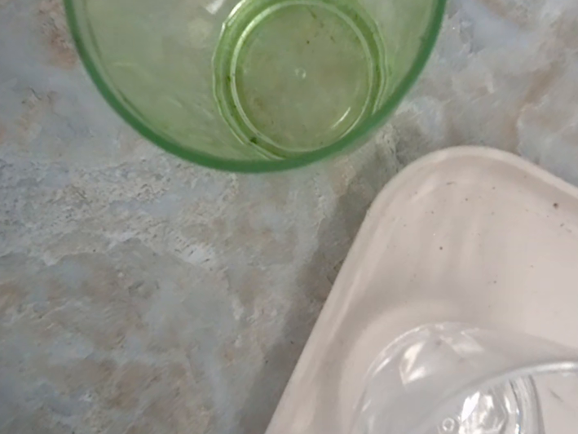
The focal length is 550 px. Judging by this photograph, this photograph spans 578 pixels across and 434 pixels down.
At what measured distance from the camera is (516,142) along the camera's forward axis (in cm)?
17.2

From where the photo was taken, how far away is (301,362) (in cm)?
17.0

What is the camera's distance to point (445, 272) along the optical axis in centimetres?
17.2

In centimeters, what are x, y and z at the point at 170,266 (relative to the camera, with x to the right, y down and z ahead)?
(-3.8, 1.6, 18.9)

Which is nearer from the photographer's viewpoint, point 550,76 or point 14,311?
point 550,76

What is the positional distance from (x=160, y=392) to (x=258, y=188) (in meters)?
0.071

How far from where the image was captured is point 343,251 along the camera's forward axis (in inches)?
7.10

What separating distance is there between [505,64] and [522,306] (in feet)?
0.242

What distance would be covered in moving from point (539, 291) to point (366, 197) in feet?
0.205

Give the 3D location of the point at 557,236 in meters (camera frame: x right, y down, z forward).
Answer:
(0.086, 0.006, 0.166)

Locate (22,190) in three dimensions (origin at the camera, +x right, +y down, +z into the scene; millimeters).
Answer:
(-88, -8, 198)

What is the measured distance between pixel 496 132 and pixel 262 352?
10.3 cm

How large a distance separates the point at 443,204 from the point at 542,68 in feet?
0.176

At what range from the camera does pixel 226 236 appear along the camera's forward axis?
0.187m

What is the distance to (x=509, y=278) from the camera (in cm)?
16.9

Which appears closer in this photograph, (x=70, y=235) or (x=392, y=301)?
(x=392, y=301)

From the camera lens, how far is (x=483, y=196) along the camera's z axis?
0.557ft

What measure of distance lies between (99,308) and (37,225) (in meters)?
0.034

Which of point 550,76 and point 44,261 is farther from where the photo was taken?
point 44,261

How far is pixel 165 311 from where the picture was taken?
0.189 meters

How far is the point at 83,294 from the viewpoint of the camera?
19.4cm
